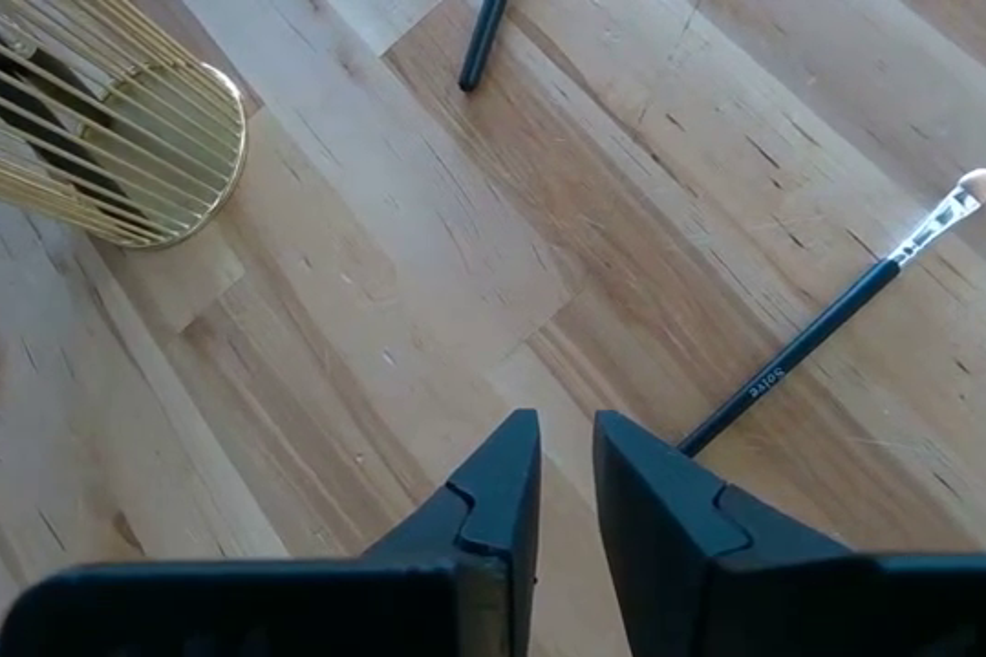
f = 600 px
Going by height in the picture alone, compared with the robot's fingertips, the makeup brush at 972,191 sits higher.
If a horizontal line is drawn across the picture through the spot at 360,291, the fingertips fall below it.
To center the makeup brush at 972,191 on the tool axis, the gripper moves 12.4cm to the right and 3.3cm up.
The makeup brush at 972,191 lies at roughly 17.5cm from the camera.
